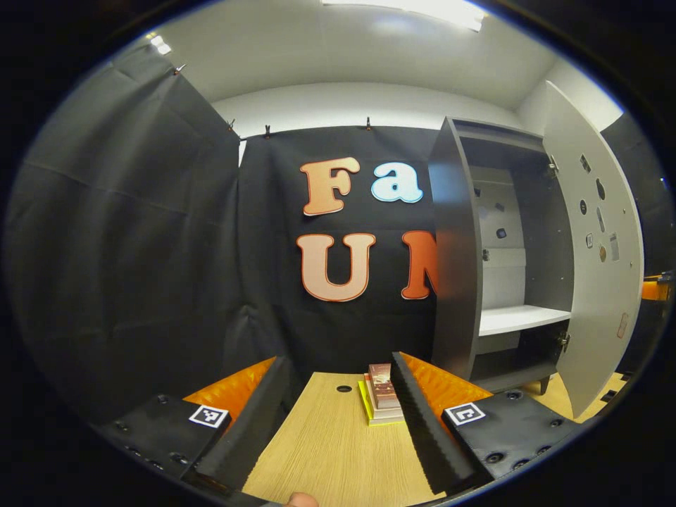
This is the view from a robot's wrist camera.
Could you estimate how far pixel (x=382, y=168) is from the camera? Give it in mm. about 980 mm
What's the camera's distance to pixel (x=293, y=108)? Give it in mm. about 1549 mm
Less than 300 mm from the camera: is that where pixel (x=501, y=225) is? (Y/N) N
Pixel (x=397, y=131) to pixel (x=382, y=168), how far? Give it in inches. about 12.4 in
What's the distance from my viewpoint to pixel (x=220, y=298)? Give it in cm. about 78.0 cm
